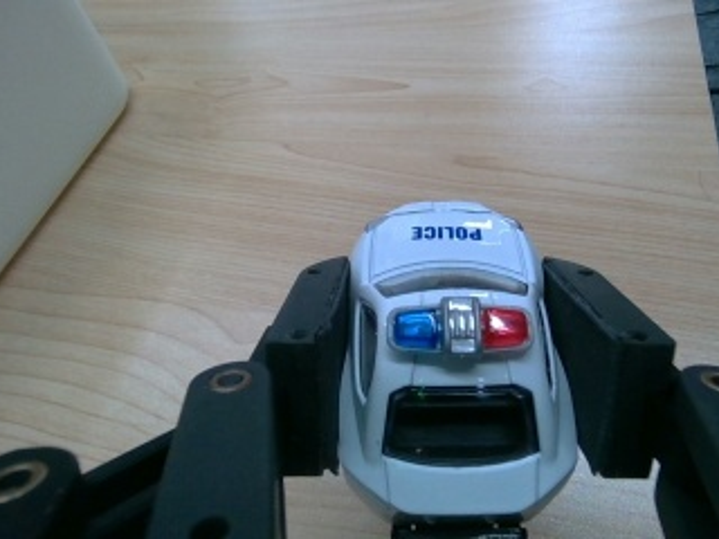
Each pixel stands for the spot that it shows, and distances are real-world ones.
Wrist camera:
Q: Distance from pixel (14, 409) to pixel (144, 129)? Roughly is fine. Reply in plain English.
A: distance from pixel (144, 129) to pixel (14, 409) is roughly 16 centimeters
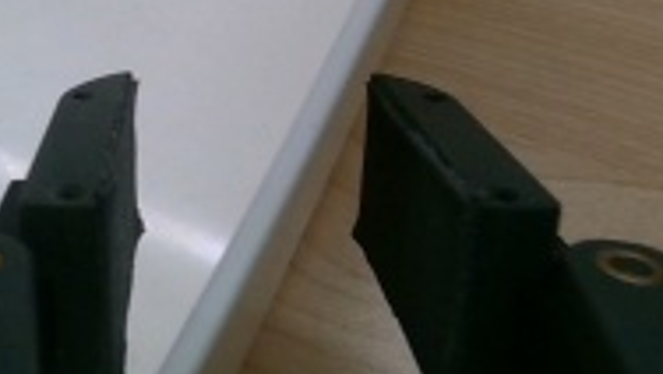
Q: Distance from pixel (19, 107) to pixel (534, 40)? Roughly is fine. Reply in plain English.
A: distance from pixel (534, 40) to pixel (19, 107) is roughly 13 centimeters
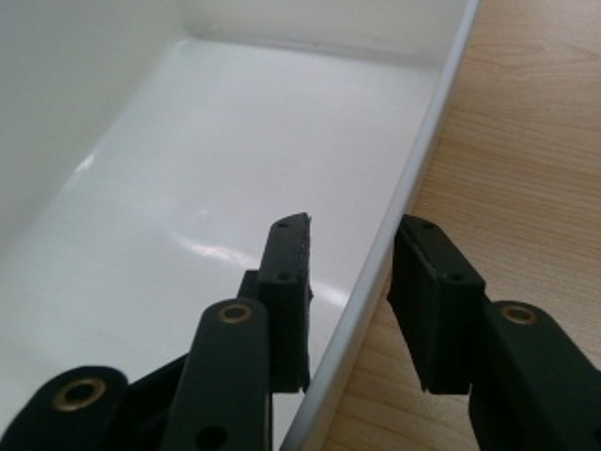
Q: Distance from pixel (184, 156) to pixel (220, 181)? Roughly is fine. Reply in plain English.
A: distance from pixel (220, 181) to pixel (184, 156) is roughly 3 centimeters
